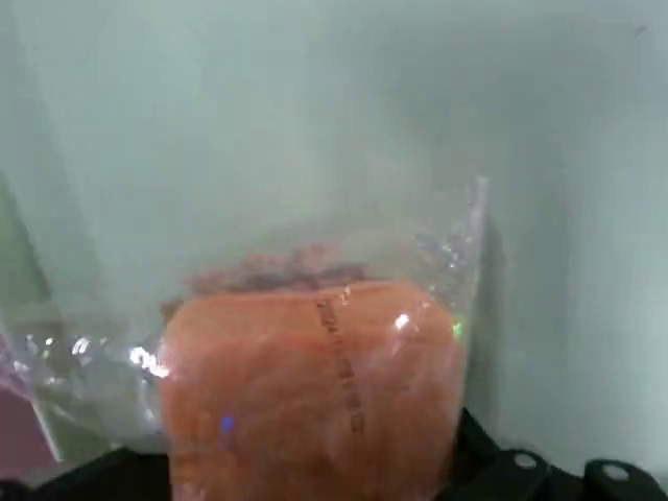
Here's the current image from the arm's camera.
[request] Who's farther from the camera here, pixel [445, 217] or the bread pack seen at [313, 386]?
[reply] Pixel [445, 217].
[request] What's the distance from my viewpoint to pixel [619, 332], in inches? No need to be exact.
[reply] Approx. 6 in.
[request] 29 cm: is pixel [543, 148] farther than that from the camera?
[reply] No.
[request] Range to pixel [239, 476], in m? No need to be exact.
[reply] Approx. 0.10 m.
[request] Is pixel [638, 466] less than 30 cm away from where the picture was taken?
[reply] Yes.
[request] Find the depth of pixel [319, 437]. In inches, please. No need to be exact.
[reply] Approx. 4 in.
